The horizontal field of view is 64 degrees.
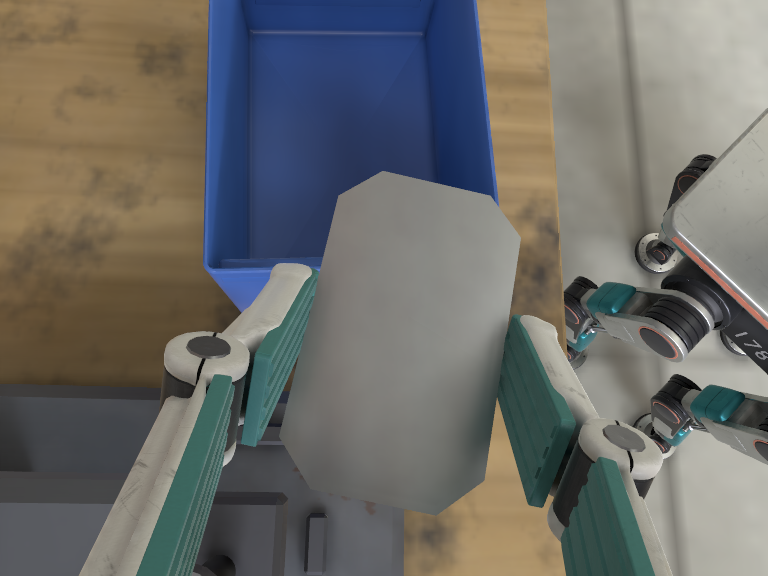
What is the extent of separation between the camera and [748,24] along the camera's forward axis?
162.1cm

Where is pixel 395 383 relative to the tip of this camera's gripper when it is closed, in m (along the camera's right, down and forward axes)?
(-0.003, 0.010, 0.008)

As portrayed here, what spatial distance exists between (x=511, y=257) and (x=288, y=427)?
8.6cm

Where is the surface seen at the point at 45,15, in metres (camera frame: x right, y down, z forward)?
(-0.256, -0.206, 0.460)

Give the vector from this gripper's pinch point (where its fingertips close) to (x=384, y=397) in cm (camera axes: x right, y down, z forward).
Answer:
(-0.6, 1.4, 0.7)

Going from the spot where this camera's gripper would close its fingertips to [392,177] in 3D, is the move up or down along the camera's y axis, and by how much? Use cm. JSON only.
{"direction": "up", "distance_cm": 5.4}

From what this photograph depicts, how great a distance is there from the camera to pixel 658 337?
86.4 cm

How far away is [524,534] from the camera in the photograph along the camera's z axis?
1.293ft

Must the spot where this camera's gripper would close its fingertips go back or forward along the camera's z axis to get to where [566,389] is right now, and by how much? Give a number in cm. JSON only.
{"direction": "back", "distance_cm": 2.8}

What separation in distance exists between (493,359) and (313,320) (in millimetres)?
56

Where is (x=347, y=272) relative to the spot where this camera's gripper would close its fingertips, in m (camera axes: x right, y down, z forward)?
(-0.018, -0.023, 0.016)

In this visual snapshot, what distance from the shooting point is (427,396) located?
179mm

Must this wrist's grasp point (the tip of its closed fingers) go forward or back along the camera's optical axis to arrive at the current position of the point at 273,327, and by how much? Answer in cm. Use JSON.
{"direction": "back", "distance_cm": 3.1}

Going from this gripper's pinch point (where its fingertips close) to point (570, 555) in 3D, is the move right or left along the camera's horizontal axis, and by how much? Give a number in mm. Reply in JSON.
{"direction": "right", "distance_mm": 31}

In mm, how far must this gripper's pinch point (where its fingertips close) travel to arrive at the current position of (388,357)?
11

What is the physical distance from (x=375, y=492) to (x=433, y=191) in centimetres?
9.4

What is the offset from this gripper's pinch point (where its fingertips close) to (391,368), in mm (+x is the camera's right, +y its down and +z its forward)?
(-4, 6, 9)

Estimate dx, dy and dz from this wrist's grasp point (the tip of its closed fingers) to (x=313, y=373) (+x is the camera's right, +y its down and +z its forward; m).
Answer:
(-0.027, 0.007, 0.006)

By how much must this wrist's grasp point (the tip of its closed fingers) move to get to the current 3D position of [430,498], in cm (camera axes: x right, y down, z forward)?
(0.7, 4.1, 0.0)

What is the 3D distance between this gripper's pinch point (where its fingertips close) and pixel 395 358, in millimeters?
11
